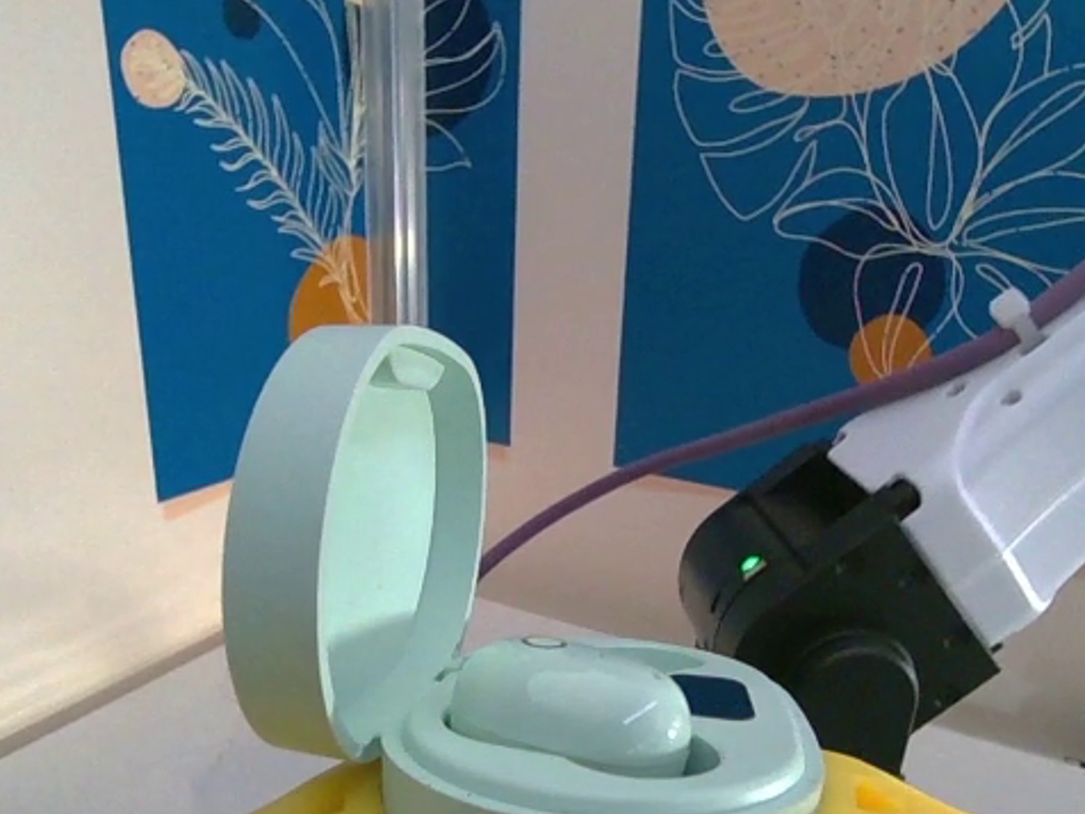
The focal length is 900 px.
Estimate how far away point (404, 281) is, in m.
0.86
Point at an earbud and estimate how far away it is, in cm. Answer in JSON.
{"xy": [593, 705], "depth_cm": 7.7}
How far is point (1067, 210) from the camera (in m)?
0.61
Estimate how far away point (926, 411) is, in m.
0.25
